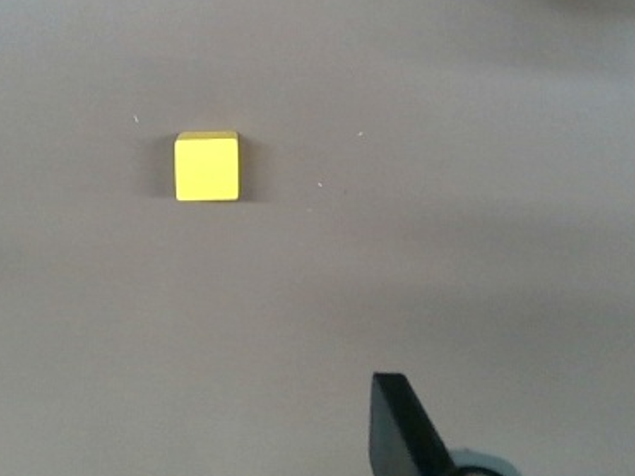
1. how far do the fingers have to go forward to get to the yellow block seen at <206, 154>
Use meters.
About 0.363 m along the axis.
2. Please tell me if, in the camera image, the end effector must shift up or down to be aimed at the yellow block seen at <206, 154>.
Move the hand up.
